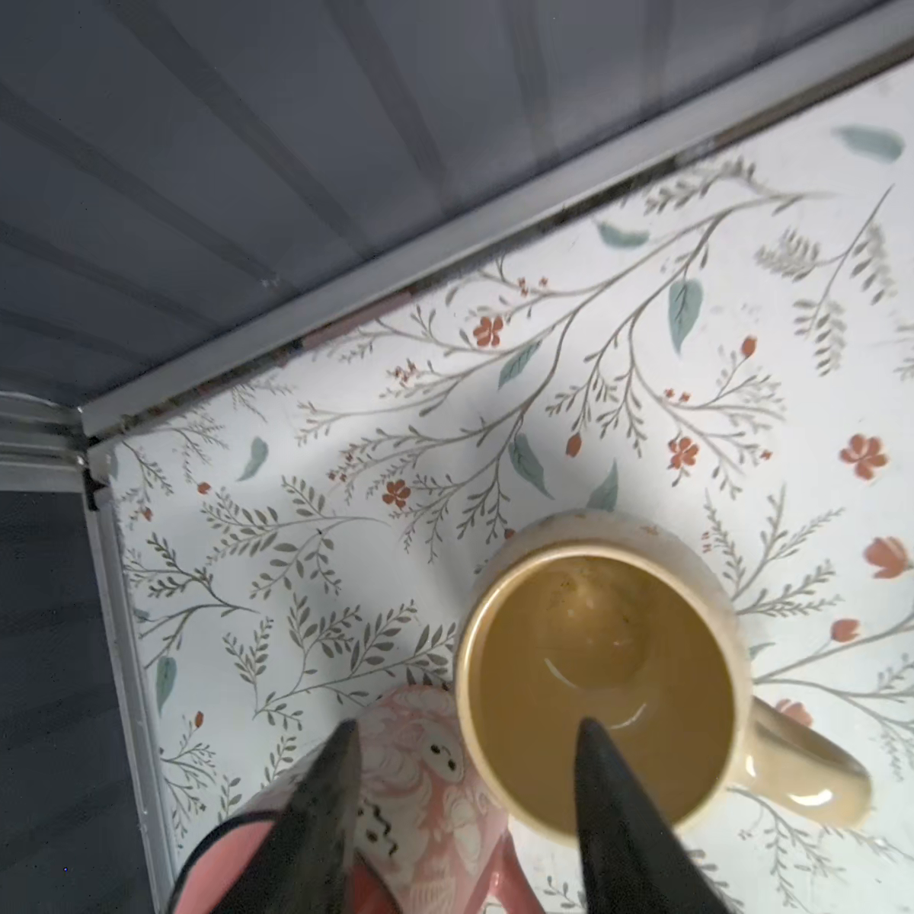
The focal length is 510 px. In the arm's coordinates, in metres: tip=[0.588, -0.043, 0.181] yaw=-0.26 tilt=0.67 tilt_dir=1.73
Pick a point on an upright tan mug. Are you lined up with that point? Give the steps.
Upright tan mug: pixel (596, 680)
Spot straight below the gripper: (559, 621)
Offset right in the image ≈ 0.016 m
Offset up in the image ≈ -0.022 m
Image right, in the arm's axes = (cos(yaw), sin(yaw)) = (cos(-0.26), sin(-0.26)) = (0.966, -0.257)
Image up, in the arm's axes = (-sin(yaw), cos(yaw)) = (0.257, 0.966)
Move = offset right × image right + offset up × image up = 0.016 × (0.966, -0.257) + (-0.022) × (0.257, 0.966) = (0.010, -0.025) m
Target = tip + move = (0.588, -0.043) + (0.010, -0.025) = (0.598, -0.068) m
Distance to move = √(0.010² + (-0.025)²) = 0.027 m
Lined up (within 0.02 m)? 0.027 ≥ 0.02, so no
